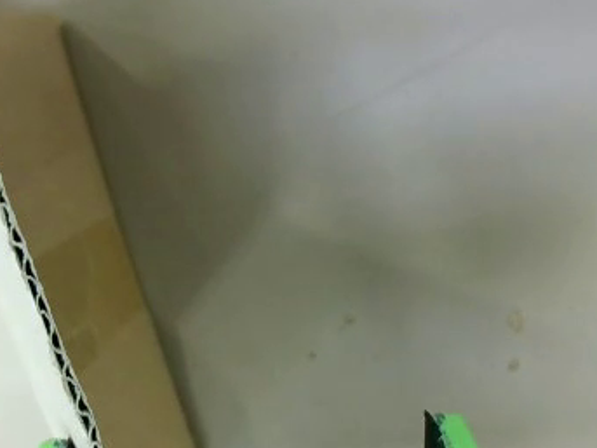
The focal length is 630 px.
(1) is the camera less than 5 in away from pixel (x=345, y=149)
Solution: no
(2) From where this photo was taken, how far away is pixel (x=352, y=297)? I need it in inches. Answer in a sentence.
Solution: Pixel (x=352, y=297) lies at roughly 11.6 in from the camera.
(3) From this vantage point, how far off is pixel (x=526, y=224)? I need it in inches. Answer in a sentence.
Solution: Pixel (x=526, y=224) has a depth from the camera of 10.7 in.
